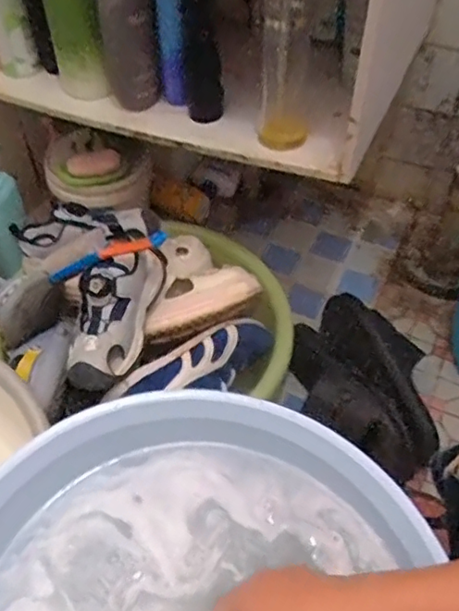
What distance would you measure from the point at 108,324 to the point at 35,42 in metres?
0.456

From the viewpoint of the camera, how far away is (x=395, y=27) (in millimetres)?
1081

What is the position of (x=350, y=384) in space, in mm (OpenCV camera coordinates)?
(166, 109, 792)

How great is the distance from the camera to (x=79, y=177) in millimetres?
931

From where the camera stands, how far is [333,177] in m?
0.687

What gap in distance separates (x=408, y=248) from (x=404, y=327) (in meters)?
0.157

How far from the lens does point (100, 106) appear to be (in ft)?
2.697

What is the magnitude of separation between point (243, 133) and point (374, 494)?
468 millimetres

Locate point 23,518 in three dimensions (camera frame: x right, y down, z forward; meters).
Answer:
(-0.176, 0.182, 0.471)

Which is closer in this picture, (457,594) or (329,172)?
(457,594)

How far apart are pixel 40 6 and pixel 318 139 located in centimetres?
40.8

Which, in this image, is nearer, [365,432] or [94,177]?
[365,432]

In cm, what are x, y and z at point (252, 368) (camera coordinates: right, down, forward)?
(3.1, 8.8, 79.6)

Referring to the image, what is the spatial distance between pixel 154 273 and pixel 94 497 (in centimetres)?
30.7

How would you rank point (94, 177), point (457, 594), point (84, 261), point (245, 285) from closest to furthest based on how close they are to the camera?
1. point (457, 594)
2. point (84, 261)
3. point (245, 285)
4. point (94, 177)

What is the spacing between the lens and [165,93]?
0.781 meters

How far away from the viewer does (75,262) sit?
66.6 cm

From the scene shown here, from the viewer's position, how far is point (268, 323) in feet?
2.690

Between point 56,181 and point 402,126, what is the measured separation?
64.3 cm

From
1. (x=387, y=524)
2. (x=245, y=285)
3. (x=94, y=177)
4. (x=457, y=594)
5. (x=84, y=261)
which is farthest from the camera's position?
(x=94, y=177)

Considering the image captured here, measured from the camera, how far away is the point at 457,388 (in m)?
0.903

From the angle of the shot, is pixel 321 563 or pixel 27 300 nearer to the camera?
pixel 321 563

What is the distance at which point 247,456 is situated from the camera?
0.509m
